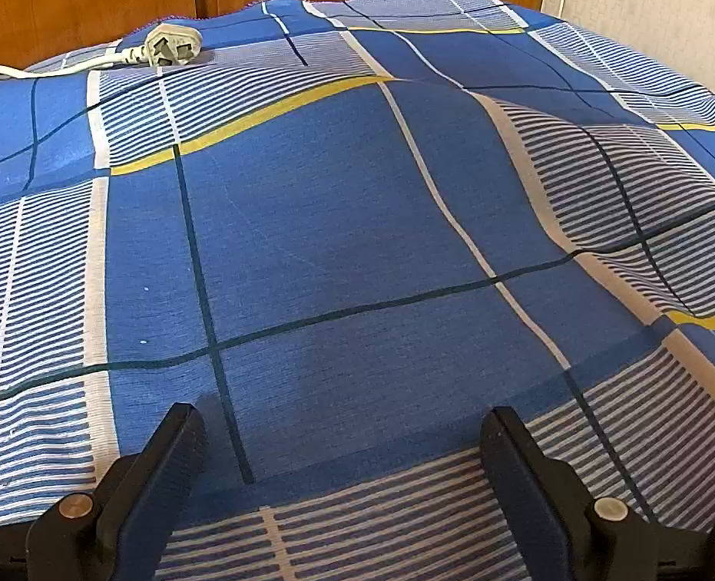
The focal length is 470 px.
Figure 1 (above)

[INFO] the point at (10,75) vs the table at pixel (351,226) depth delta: 0.086 metres
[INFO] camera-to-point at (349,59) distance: 0.280 metres
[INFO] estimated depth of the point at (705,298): 0.159 metres
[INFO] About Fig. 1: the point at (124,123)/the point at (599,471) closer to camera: the point at (599,471)
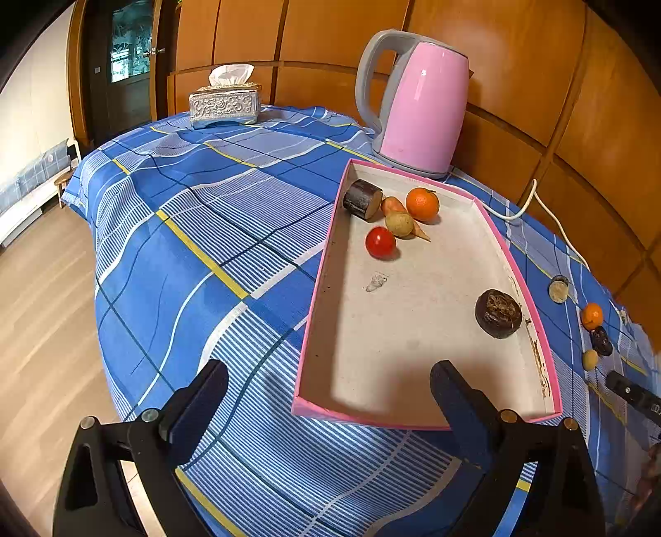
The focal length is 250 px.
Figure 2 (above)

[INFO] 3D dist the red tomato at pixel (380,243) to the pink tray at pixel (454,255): 0.098 metres
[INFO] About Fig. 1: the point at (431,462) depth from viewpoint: 0.113 metres
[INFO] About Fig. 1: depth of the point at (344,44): 0.296 metres
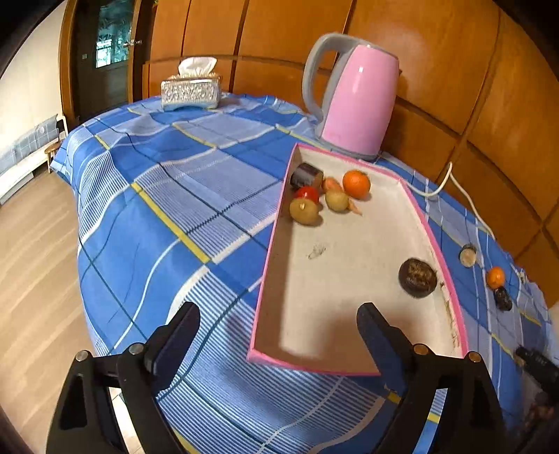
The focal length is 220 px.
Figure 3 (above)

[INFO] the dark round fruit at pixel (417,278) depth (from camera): 0.172 metres
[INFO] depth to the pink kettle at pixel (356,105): 0.307 metres
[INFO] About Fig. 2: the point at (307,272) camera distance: 0.194 metres
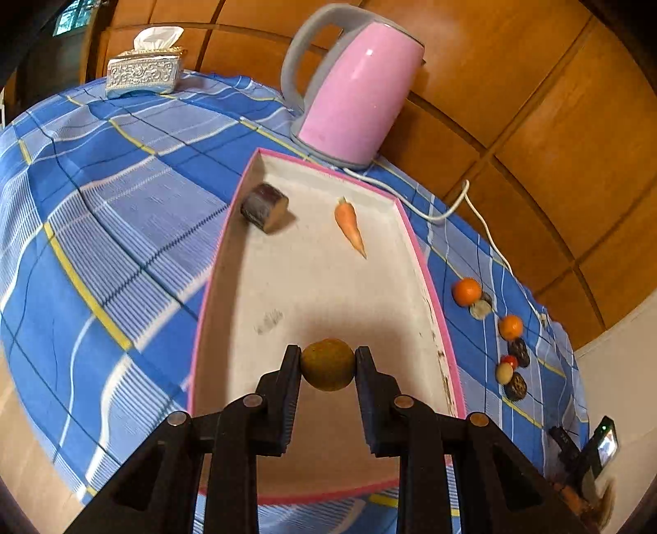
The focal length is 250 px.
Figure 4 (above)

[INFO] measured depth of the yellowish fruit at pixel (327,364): 0.105 metres
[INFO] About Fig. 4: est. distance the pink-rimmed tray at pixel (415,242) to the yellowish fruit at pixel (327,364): 0.205 metres
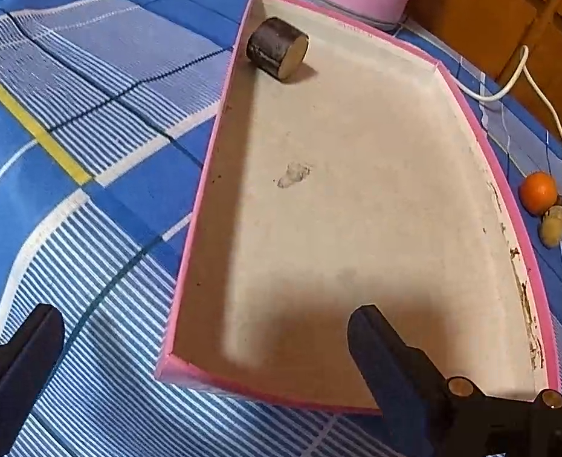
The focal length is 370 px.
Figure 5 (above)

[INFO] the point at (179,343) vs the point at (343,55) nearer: the point at (179,343)
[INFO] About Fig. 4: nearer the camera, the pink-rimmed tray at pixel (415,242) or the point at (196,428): the point at (196,428)
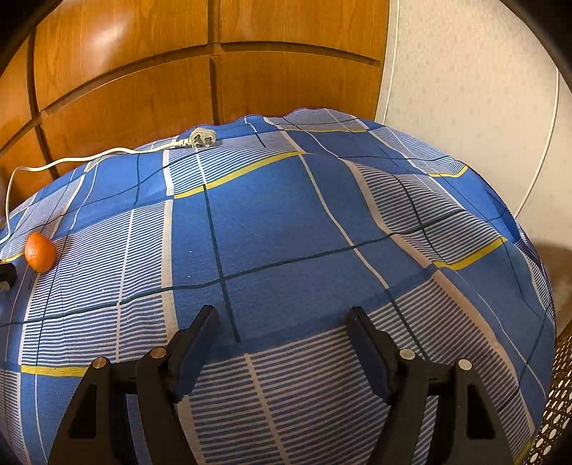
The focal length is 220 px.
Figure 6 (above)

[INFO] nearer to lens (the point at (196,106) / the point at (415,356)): the point at (415,356)
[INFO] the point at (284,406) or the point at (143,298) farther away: the point at (143,298)
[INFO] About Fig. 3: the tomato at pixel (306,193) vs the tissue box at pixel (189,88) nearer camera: the tomato
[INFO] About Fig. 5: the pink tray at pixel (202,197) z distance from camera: 0.121 metres
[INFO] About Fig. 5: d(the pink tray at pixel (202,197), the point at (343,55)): 0.238 metres
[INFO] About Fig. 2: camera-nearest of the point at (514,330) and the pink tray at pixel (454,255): the point at (514,330)
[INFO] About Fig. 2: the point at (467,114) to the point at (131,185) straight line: 0.629 metres
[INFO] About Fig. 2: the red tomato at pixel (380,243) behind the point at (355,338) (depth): 0.042 metres
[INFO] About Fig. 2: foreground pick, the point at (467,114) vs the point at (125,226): the point at (125,226)
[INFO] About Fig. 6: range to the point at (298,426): 0.076 metres
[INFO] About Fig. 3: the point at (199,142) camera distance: 0.329 metres
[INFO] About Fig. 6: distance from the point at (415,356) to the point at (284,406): 0.062 metres
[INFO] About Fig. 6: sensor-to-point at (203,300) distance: 0.122 metres
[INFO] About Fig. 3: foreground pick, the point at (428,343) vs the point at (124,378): the point at (124,378)
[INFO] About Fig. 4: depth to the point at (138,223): 0.163 metres
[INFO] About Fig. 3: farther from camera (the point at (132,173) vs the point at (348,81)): the point at (348,81)
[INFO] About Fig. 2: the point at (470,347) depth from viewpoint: 0.169 metres
